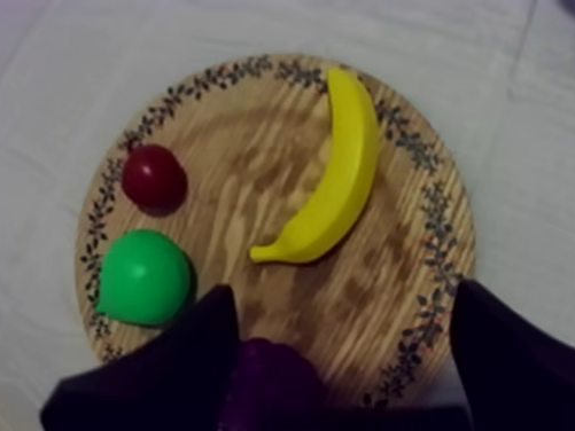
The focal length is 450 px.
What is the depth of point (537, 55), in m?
0.344
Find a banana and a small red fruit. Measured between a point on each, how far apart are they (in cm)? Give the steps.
Banana: at (352, 161), depth ≈ 31.0 cm
Small red fruit: at (153, 177), depth ≈ 32.0 cm
Gap across the image ≈ 15.3 cm
Depth gap = 32.0 - 31.0 = 1.0 cm
Distance = √(gap across the image² + depth gap²) = √(15.3² + 1.0²) = 15.3 cm
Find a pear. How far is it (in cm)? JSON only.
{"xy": [142, 276], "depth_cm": 28.5}
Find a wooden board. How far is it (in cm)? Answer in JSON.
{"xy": [412, 143], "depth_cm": 34.2}
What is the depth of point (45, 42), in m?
0.439
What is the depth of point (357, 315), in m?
0.316
